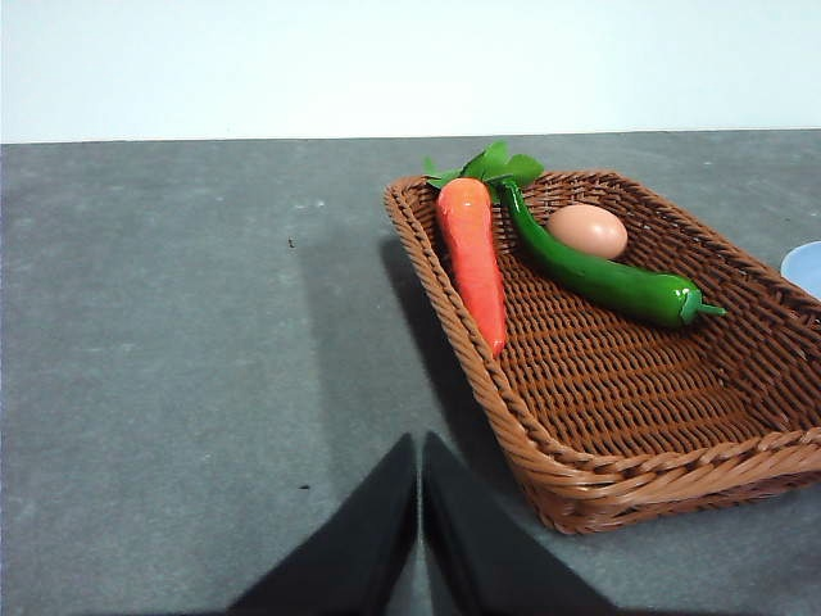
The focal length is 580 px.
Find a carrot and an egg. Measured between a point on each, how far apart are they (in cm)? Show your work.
Carrot: at (471, 257), depth ≈ 36.5 cm
Egg: at (586, 230), depth ≈ 41.7 cm
Offset in the image plane ≈ 9.0 cm
Depth offset = 41.7 − 36.5 = 5.2 cm
Total distance = √(offset in the image plane² + depth offset²) = √(9.0² + 5.2²) = 10.4 cm
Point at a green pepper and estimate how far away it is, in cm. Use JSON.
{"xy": [597, 275], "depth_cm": 37.9}
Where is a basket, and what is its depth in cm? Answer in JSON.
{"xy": [667, 463], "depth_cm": 20.2}
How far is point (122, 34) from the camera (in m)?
0.619
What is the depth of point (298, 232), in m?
0.494
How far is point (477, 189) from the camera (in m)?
0.408
